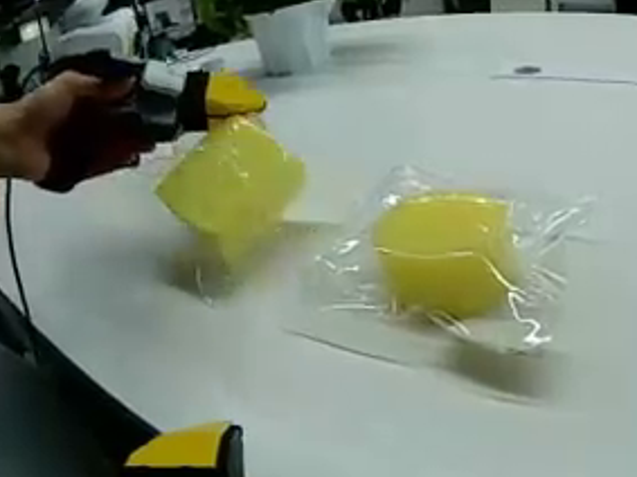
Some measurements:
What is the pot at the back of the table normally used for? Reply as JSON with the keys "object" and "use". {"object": "pot", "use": "holding a growing plant"}
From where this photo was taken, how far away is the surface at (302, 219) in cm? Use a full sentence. Seen from the camera, the surface at (302, 219) lies at a depth of 38.0 centimetres.
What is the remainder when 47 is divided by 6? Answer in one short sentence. The remainder is 5.
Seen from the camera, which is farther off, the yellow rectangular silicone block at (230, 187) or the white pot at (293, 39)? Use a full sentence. From the camera's viewpoint, the farther of the yellow rectangular silicone block at (230, 187) and the white pot at (293, 39) is the white pot.
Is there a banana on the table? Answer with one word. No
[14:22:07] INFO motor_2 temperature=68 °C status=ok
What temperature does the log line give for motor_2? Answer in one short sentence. The log gives a temperature of 68 °C for motor_2.
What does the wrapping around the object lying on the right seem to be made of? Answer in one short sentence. It seems to be made of clear plastic.
